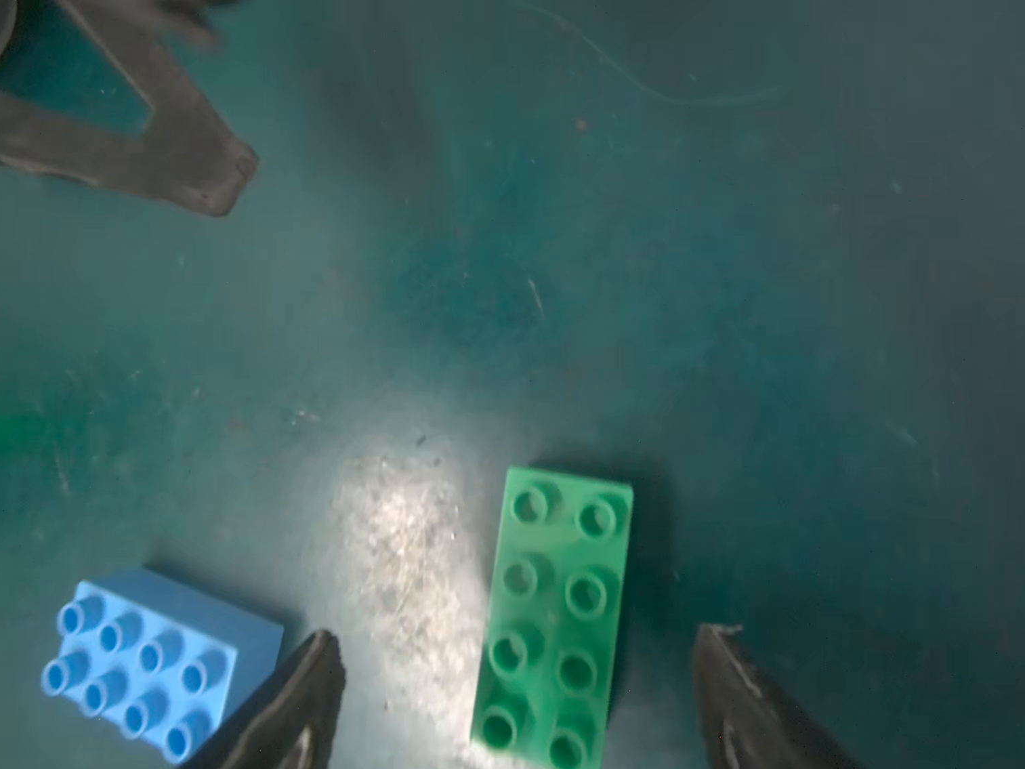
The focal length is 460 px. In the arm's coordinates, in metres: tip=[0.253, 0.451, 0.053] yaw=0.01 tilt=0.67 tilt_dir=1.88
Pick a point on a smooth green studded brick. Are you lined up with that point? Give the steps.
Smooth green studded brick: at (555, 634)
Where the gripper would land if lowered straight down: (533, 641)
Offset right in the image ~ 0.004 m
Offset up in the image ~ 0.001 m
Image right, in the arm's axes = (cos(yaw), sin(yaw)) = (cos(0.01), sin(0.01)) = (1.000, 0.010)
Image up, in the arm's axes = (-sin(yaw), cos(yaw)) = (-0.010, 1.000)
Move = offset right * image right + offset up * image up = 0.004 * (1.000, 0.010) + 0.001 * (-0.010, 1.000) = (0.004, 0.001) m
Goal = tip + move = (0.253, 0.451) + (0.004, 0.001) = (0.257, 0.452) m
Length of the move = sqrt(0.004**2 + 0.001**2) = 0.004 m
Lined up (within 0.02 m)? 0.004 < 0.02, so yes
